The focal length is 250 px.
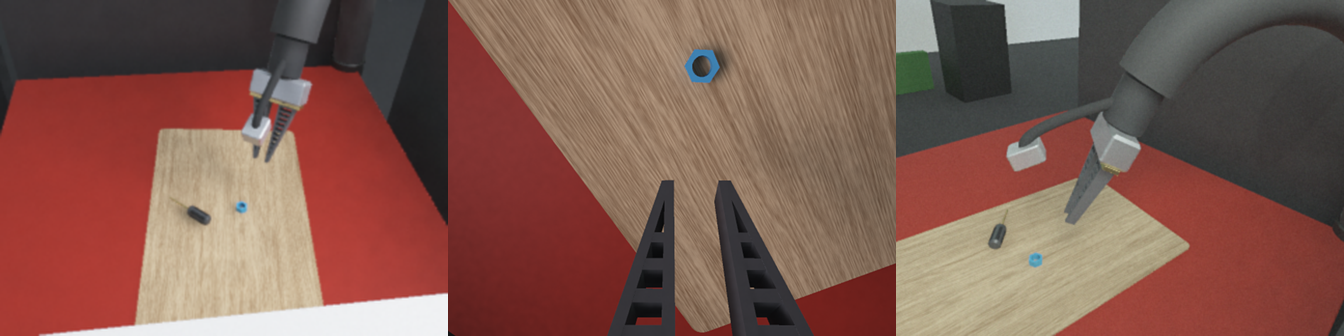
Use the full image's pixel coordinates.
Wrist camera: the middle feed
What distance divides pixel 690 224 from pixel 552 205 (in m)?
0.118

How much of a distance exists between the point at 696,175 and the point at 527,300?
21.3 centimetres

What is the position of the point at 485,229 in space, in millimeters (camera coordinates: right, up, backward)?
(-165, -54, -222)

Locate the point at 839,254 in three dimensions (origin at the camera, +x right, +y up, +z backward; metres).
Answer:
(0.146, -0.075, -0.220)

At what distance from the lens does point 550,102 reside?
0.179m

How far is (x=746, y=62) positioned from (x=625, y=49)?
0.265 ft

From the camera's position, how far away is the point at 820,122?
0.180m

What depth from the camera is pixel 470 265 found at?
237 mm

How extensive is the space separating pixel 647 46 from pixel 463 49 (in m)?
0.125

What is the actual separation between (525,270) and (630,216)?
120 millimetres

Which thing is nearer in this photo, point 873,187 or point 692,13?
point 692,13

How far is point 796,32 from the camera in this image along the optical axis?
16.0 centimetres

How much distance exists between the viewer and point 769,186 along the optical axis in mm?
198

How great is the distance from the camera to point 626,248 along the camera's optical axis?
0.740 feet

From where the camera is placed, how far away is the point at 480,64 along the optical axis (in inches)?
6.81

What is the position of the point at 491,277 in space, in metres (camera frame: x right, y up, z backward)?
(-0.174, -0.106, -0.242)

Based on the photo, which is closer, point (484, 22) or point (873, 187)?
point (484, 22)

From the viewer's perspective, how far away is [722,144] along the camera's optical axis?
187 millimetres

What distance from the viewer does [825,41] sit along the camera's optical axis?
0.161m

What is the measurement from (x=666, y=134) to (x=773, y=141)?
7.9cm
